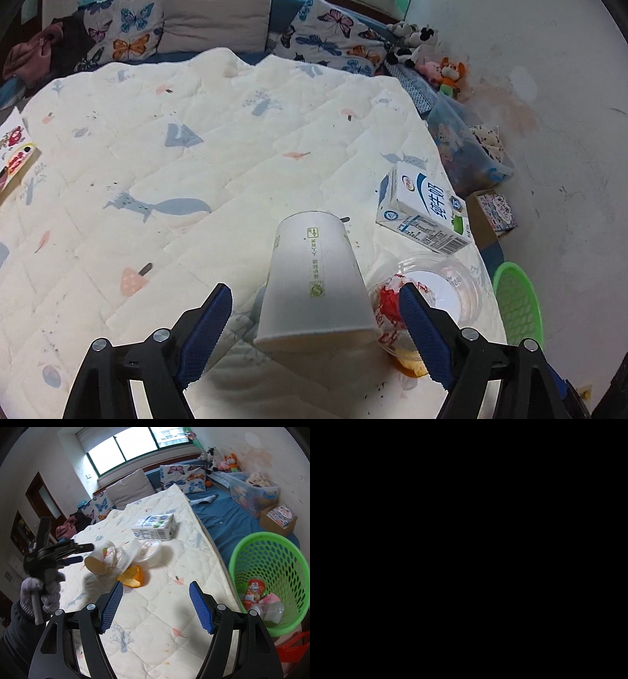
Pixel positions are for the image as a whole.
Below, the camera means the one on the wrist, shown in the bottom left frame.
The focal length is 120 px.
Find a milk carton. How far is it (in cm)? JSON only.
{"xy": [155, 527], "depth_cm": 28.2}
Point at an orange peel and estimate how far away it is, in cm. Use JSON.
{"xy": [132, 577], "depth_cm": 23.3}
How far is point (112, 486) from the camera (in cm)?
141.3
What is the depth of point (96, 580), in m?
0.295
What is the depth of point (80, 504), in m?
1.669
